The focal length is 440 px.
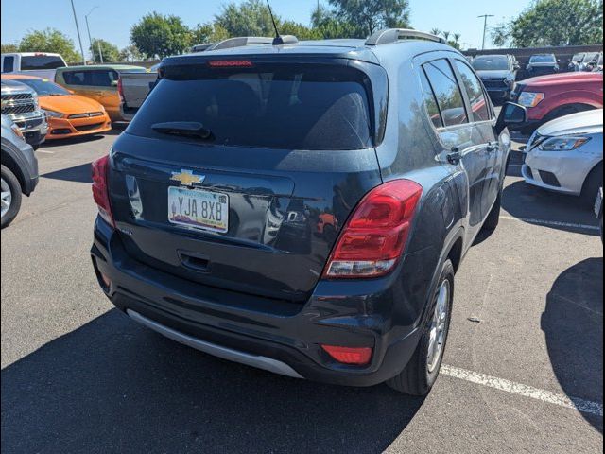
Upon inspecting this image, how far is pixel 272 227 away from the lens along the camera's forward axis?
1872 millimetres

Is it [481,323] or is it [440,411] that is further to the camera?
[481,323]

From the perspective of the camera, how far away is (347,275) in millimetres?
1830

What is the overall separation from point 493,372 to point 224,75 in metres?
2.29

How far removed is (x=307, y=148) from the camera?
1885 mm

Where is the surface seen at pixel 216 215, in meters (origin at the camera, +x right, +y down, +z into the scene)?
(-0.38, -0.05, 1.98)

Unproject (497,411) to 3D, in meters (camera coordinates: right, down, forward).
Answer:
(1.03, 0.98, 2.33)

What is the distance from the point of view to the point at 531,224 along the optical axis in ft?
16.7

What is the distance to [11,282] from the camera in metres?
3.64

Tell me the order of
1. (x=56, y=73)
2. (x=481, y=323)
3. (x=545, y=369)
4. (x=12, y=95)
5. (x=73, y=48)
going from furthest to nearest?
(x=73, y=48)
(x=56, y=73)
(x=12, y=95)
(x=481, y=323)
(x=545, y=369)

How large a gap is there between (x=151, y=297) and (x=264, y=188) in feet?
2.80

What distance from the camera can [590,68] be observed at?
73.7 ft

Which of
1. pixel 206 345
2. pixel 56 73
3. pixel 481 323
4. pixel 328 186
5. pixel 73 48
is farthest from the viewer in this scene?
pixel 73 48

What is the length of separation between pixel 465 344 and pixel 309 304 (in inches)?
61.2

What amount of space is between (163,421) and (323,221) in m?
1.37

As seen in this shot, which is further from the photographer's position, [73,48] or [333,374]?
[73,48]

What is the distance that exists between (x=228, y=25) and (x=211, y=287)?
59871 mm

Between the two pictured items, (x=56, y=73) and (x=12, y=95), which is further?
(x=56, y=73)

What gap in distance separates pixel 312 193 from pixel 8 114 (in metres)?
8.67

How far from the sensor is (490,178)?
11.7 ft

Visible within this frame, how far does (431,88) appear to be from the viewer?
2.59 meters

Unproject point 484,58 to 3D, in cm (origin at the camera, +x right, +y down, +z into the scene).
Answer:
(760, -705, 1839)

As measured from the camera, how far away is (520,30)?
84.8 feet
